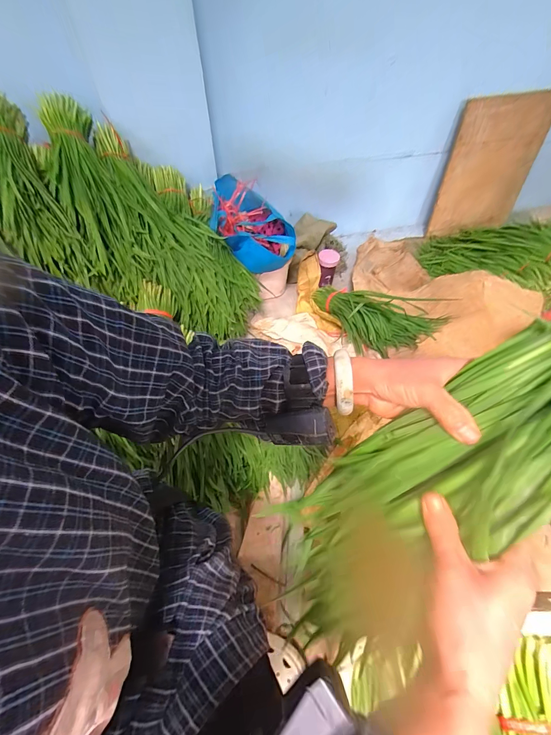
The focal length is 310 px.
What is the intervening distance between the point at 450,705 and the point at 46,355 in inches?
12.14

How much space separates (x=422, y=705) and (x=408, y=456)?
0.158 metres

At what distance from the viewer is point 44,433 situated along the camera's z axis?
17.2 centimetres

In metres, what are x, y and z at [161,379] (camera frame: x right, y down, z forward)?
(-0.099, 0.011, 0.264)

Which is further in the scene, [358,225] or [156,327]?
[358,225]

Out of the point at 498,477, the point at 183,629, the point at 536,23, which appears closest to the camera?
the point at 498,477

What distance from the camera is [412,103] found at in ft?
2.891

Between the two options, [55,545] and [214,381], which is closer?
[55,545]

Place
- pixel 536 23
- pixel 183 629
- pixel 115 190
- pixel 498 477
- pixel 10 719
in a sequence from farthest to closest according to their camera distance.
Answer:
pixel 536 23 > pixel 115 190 > pixel 183 629 > pixel 498 477 > pixel 10 719

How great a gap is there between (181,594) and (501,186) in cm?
158.9

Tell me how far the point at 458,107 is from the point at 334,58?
0.638 metres

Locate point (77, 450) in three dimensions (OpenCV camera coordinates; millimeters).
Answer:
(-124, 52, 191)

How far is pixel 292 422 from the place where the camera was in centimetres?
30.7

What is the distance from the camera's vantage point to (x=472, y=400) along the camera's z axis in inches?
10.31

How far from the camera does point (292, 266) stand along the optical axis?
108.5cm

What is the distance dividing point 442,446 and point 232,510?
24.13 inches

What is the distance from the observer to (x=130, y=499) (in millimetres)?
252

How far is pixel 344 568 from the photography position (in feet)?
0.927

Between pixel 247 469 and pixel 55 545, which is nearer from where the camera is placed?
pixel 55 545

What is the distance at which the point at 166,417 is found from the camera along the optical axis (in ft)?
1.043

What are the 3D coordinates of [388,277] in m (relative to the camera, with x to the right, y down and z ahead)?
(0.424, -0.339, 1.148)

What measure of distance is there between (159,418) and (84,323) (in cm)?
13.9

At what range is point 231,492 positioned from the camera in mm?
754
